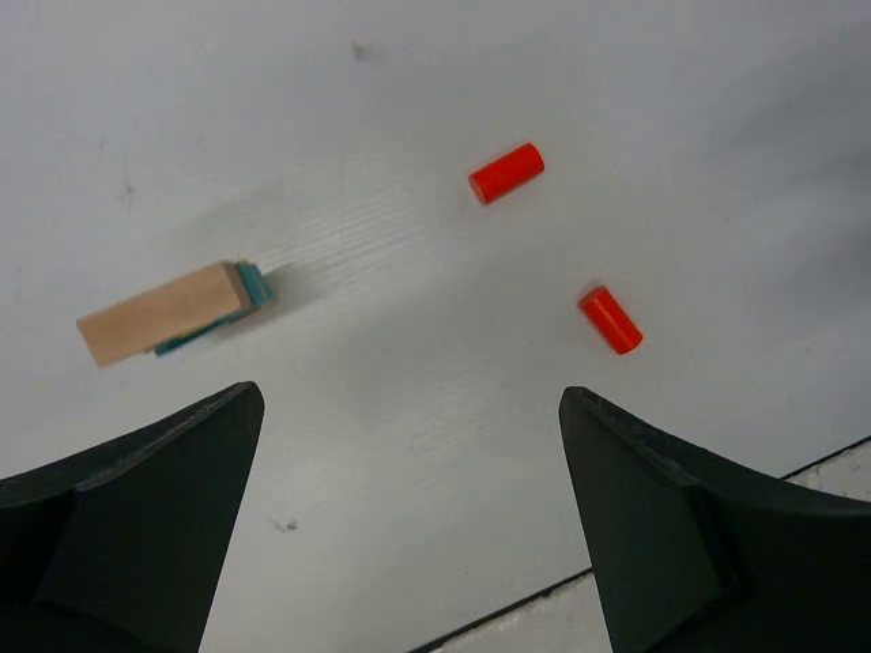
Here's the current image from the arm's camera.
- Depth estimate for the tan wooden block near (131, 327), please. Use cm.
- 25.1 cm
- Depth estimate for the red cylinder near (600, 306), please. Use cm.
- 39.2 cm
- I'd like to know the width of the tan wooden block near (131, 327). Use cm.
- 2.4 cm
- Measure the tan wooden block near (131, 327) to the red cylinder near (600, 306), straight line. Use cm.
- 30.3 cm
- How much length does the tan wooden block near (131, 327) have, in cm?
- 7.7 cm
